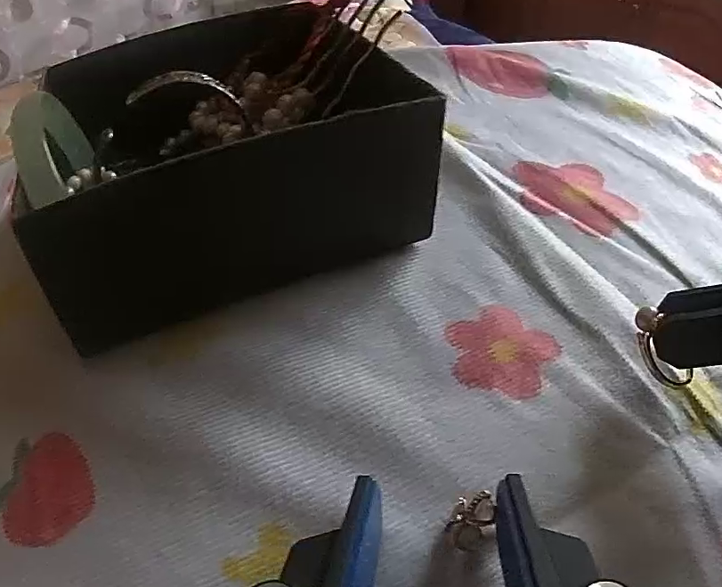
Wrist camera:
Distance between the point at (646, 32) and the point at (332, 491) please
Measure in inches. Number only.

59.0

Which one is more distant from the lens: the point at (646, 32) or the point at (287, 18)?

point at (646, 32)

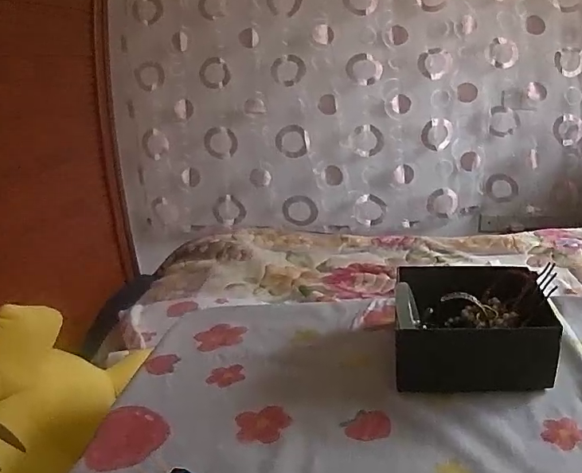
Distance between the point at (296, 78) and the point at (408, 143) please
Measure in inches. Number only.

22.6

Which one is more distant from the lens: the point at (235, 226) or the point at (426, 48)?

point at (235, 226)

